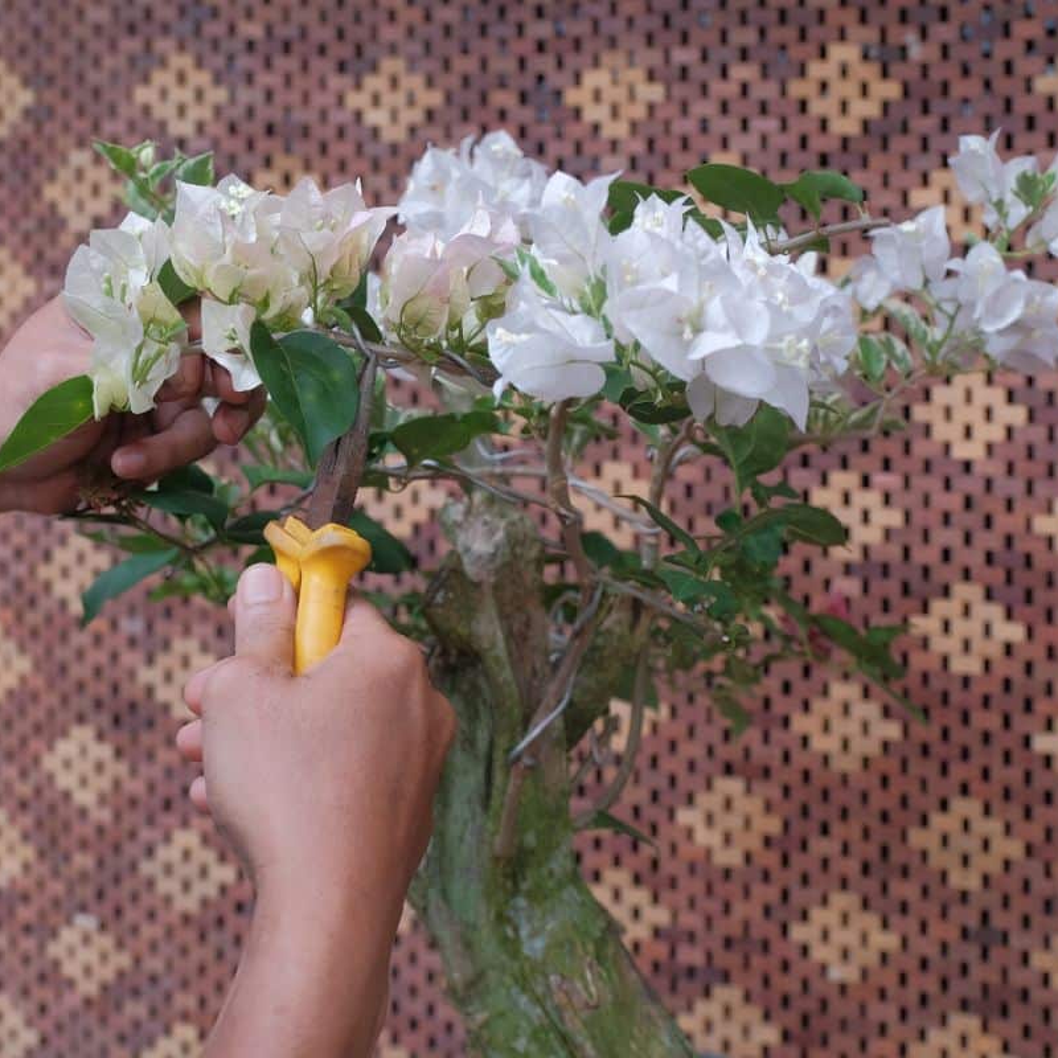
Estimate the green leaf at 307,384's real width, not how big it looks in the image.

Close to 3.5 centimetres.

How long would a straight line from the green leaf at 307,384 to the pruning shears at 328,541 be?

About 6.3 centimetres apart.

